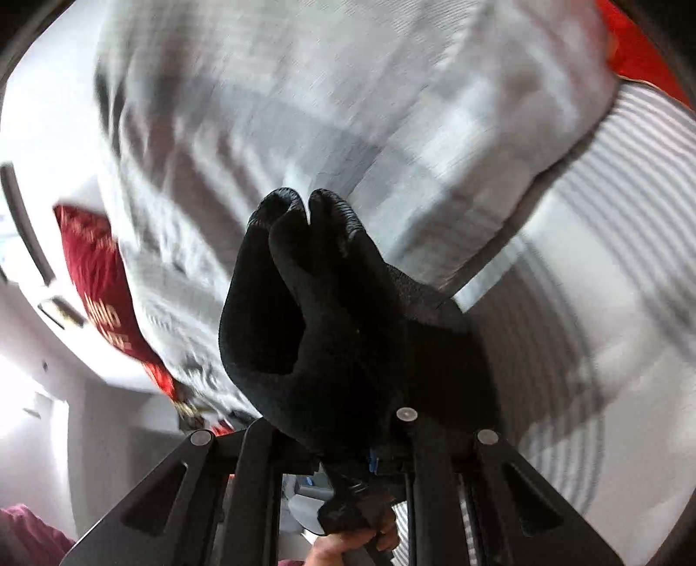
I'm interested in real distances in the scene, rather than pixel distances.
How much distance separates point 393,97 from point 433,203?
86 mm

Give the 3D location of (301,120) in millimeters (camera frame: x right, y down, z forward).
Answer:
(-33, -138, 180)

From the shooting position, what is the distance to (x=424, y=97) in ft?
0.47

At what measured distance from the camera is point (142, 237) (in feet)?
1.07

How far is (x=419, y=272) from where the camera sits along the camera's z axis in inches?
9.65

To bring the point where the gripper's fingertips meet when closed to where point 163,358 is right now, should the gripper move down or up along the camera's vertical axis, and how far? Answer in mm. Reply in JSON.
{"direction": "down", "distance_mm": 162}

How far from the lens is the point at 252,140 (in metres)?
0.20

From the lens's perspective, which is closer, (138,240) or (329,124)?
(329,124)

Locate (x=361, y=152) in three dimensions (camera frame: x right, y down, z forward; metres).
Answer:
(0.014, -0.108, 0.184)

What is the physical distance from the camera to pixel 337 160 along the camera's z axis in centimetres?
19.3

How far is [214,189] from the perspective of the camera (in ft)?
0.81

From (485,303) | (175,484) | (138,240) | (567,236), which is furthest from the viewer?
(138,240)

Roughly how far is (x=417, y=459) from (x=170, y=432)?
3448 mm

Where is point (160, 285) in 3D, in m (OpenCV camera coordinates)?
(-0.348, -0.018, 0.424)

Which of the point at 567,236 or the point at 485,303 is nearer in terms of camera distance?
the point at 567,236

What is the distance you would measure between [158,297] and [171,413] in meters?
2.86

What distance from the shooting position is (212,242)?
0.28 m

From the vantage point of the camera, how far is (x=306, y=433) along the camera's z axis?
2.94 inches

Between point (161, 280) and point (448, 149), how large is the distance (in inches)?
19.12

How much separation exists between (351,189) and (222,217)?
151mm

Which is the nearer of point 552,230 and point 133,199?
point 552,230

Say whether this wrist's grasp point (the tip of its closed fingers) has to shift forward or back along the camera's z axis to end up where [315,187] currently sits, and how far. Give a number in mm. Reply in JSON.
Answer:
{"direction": "forward", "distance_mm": 83}

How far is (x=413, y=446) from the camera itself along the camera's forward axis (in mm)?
67

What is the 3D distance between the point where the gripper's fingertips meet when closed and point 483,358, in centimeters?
16.5

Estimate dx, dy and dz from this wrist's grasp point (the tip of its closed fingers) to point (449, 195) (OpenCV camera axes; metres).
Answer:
(0.079, -0.111, 0.053)

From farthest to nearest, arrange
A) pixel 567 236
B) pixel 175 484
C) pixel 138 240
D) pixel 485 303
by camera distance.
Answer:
pixel 138 240
pixel 485 303
pixel 567 236
pixel 175 484

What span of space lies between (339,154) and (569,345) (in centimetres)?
23.0
